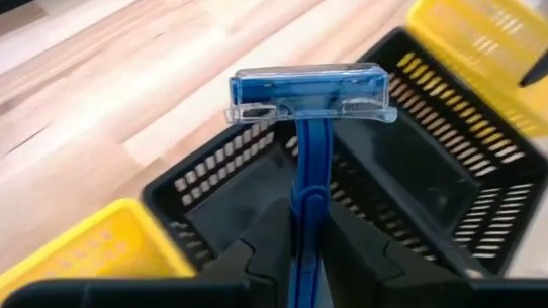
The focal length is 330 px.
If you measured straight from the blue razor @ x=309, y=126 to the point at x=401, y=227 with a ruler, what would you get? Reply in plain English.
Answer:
It comes to 14.2 centimetres.
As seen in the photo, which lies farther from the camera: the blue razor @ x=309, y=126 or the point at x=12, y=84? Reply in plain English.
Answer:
The farther one is the point at x=12, y=84.
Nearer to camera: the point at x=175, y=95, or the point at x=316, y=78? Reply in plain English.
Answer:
The point at x=316, y=78 is nearer.
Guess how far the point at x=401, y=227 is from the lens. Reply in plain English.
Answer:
19.9 centimetres or so.
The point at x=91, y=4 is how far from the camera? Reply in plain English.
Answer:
25.5 centimetres or so.
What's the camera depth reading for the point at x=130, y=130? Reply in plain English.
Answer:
Close to 22.6 centimetres.
